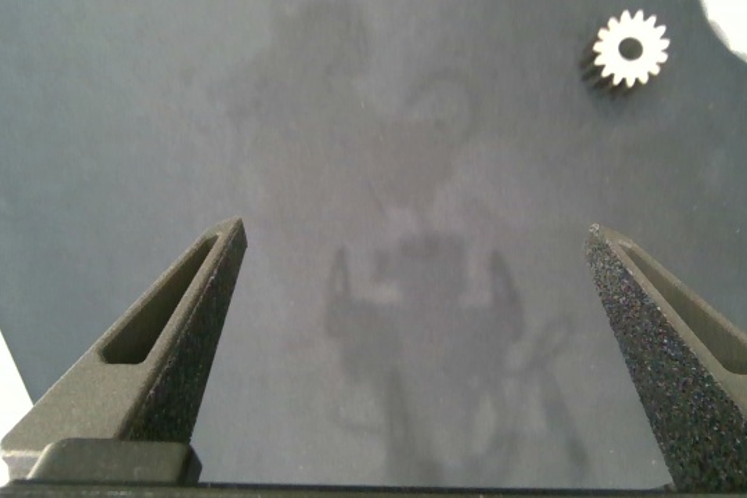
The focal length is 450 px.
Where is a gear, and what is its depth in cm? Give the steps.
Location: (628, 54)
Opposite edges: (597, 36), (659, 70)
Apparent span = √((659 - 597)² + (70 - 36)²) = 71 px
Actual span ≈ 4.1 cm
Depth = focal length × actual span / apparent span = 450 × 4.1 / 71 = 26.0 cm
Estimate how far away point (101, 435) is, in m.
0.064
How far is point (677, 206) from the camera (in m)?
0.288
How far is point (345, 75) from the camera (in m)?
0.297
